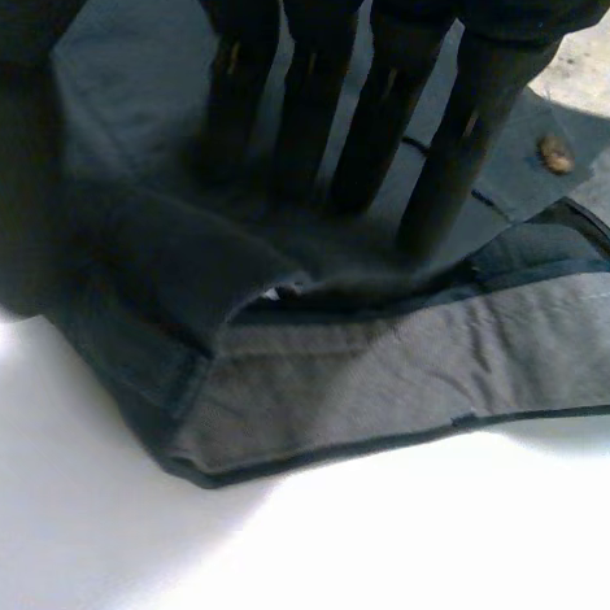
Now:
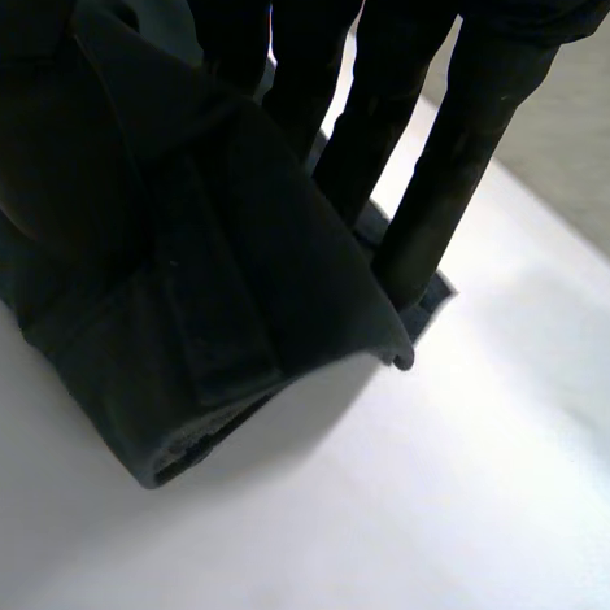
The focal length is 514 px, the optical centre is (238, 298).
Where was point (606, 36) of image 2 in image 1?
out of view
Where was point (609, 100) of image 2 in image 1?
out of view
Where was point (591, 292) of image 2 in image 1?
out of view
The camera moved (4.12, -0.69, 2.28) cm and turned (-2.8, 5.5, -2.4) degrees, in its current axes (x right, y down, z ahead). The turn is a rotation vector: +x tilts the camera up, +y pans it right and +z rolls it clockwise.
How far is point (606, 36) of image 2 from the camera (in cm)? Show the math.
Match in image 1: out of view, so can't triangulate
Depth ≈ 50.0 cm
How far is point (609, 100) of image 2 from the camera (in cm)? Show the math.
Match in image 1: out of view, so can't triangulate
Depth ≈ 51.7 cm
